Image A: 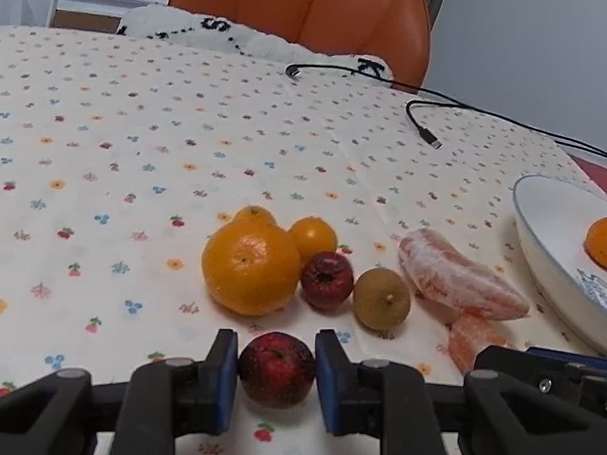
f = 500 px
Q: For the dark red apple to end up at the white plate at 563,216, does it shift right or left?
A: right
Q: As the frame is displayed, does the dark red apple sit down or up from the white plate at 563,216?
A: down
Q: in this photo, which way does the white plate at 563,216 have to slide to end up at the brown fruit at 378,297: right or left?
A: left
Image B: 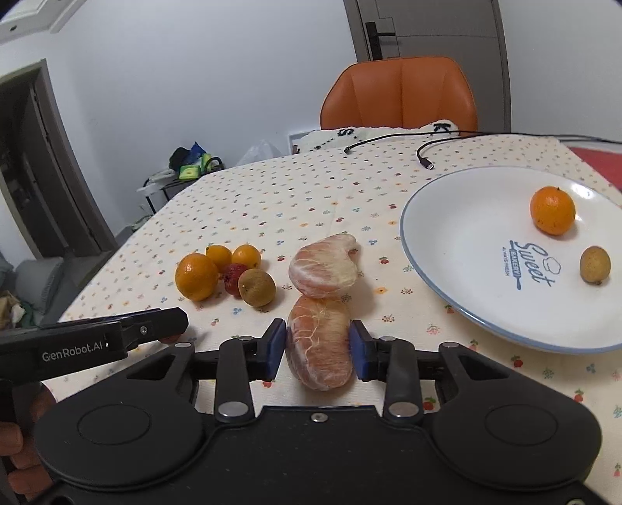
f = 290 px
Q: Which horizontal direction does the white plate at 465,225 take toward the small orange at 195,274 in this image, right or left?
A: left
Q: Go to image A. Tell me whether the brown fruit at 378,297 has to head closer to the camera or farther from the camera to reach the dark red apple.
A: closer
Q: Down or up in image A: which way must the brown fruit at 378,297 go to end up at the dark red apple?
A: down
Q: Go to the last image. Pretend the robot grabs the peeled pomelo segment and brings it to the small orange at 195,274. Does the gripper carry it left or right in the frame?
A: left
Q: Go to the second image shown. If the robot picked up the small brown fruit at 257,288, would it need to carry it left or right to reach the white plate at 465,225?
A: right
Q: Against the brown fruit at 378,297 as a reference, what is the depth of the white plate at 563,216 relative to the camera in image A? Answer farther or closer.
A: farther
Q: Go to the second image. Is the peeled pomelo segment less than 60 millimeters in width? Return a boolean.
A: true
